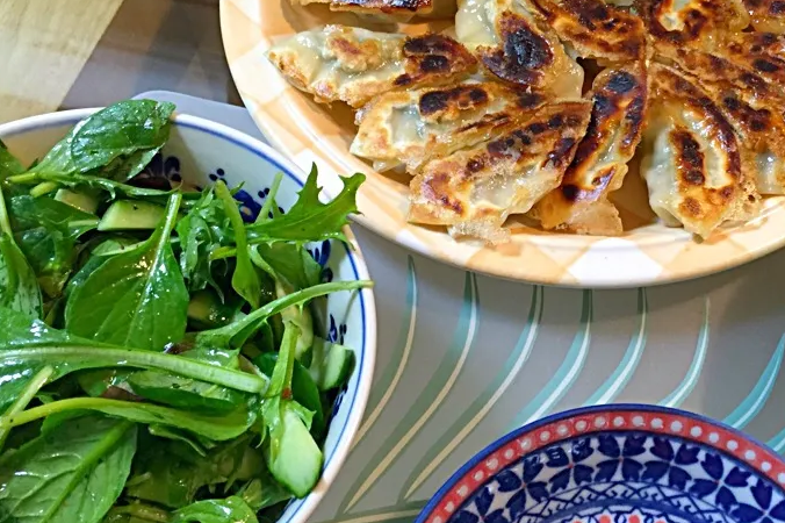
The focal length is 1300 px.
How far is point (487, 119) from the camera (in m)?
0.48
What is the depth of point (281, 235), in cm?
36.8
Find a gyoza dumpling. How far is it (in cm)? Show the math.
Location: (366, 63)
Edge pixels: (273, 63), (475, 63)
Size in the image = 475 - 273 = 202 px
True size ≈ 7.6 cm
Depth = focal length * true size / size in the image = 1300 * 7.6 / 202 = 48.9 cm
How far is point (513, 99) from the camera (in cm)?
49.1
